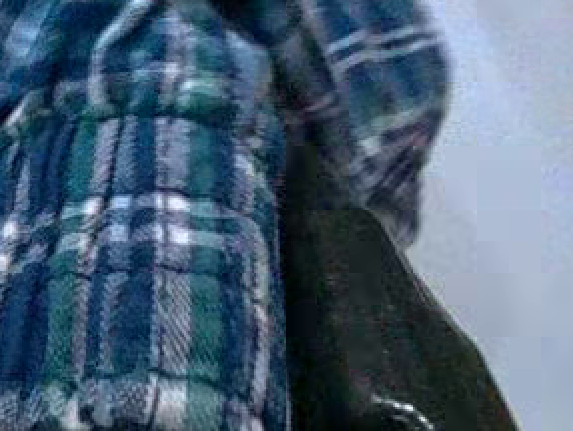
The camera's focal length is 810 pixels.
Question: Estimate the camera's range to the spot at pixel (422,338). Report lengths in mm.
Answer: 67

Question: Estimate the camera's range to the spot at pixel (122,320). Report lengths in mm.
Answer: 61

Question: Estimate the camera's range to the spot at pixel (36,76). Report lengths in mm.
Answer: 78

